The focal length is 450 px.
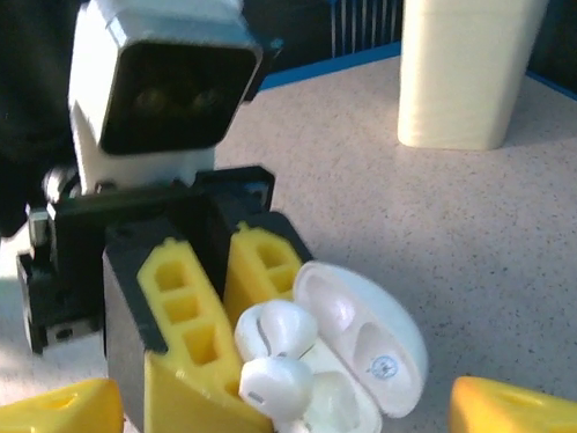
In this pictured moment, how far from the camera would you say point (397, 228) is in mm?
436

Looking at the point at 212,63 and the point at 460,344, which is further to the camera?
the point at 460,344

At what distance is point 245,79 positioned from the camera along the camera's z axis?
0.134 meters

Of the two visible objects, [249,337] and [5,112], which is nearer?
[249,337]

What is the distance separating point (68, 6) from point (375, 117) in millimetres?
466

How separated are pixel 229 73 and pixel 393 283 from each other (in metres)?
0.295

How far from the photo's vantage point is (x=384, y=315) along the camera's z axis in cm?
11.1

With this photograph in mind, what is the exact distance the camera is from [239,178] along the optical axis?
0.625 feet

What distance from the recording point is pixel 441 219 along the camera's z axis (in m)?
0.440

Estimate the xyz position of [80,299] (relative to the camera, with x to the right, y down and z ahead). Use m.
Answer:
(-0.073, 0.029, 0.155)

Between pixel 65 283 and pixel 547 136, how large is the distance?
1.795ft

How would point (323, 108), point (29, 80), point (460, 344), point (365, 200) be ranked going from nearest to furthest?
1. point (29, 80)
2. point (460, 344)
3. point (365, 200)
4. point (323, 108)

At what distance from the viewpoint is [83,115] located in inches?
5.51

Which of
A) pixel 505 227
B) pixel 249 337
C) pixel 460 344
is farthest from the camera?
pixel 505 227

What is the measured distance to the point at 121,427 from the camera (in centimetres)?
9.3

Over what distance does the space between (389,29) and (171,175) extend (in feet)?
2.337

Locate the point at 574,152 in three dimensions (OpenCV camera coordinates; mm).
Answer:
(314, -70, 503)

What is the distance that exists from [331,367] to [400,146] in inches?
18.13

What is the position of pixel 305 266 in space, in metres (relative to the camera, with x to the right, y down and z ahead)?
(0.005, 0.014, 0.129)

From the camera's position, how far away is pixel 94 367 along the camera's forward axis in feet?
1.135

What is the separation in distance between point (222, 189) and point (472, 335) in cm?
25.9

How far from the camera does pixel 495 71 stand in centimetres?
45.4

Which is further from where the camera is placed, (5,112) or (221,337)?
(5,112)
